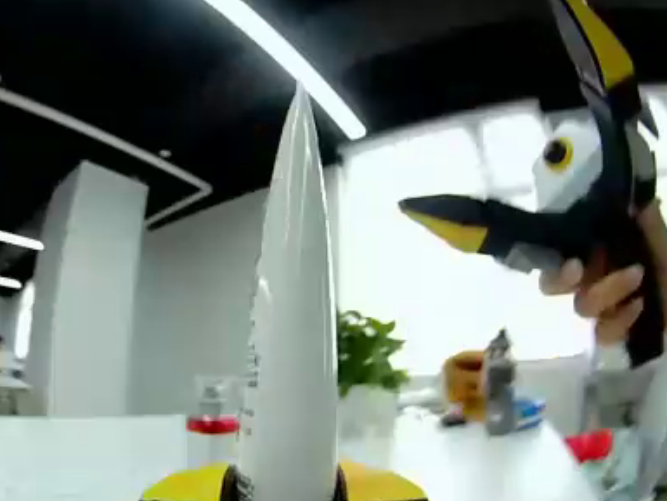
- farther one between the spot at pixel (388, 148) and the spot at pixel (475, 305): the spot at pixel (388, 148)
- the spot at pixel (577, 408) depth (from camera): 1.76 m
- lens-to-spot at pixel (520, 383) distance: 1.98 m
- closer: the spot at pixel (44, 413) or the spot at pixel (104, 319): the spot at pixel (44, 413)
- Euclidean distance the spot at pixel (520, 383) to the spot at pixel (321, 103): 2.16 m
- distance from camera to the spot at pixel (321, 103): 2.26 m
